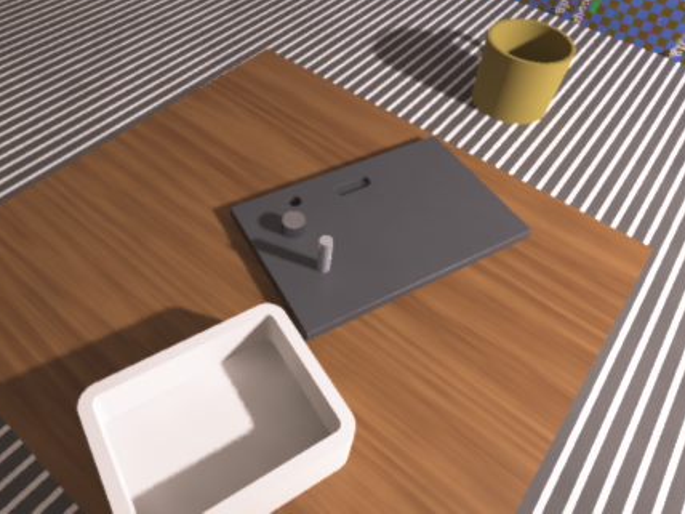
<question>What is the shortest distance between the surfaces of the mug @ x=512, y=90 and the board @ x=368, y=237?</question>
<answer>2.9 inches</answer>
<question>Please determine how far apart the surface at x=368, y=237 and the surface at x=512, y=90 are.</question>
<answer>8.2 inches</answer>
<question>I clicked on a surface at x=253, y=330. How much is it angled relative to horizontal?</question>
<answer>90 degrees</answer>
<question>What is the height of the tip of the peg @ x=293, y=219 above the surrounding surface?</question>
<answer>0.4 inches</answer>
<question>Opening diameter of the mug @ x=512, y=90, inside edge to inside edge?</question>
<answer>2.8 inches</answer>
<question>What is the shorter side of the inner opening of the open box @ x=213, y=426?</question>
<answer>3.2 inches</answer>
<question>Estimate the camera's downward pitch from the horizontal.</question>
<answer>52 degrees</answer>
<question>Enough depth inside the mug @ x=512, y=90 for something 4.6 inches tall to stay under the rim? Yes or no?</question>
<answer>No</answer>
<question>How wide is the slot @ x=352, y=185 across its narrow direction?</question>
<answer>0.5 inches</answer>
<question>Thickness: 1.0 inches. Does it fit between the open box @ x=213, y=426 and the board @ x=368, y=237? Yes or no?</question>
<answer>No</answer>
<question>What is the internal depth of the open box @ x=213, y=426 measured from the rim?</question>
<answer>1.2 inches</answer>
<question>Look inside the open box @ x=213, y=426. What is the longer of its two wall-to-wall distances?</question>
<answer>4.3 inches</answer>
